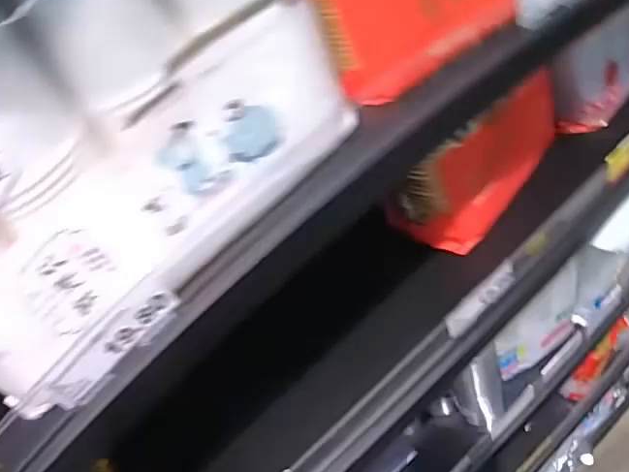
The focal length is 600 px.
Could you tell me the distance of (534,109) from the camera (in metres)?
0.64

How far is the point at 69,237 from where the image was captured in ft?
0.96

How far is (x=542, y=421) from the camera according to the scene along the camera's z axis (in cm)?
98.8

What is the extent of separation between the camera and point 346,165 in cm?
37.5

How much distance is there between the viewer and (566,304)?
2.529ft

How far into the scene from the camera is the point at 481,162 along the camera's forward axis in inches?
22.83

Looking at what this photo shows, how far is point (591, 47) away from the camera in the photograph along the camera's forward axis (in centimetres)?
65.0

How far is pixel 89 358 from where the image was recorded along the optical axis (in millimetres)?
315

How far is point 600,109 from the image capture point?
69.3 centimetres
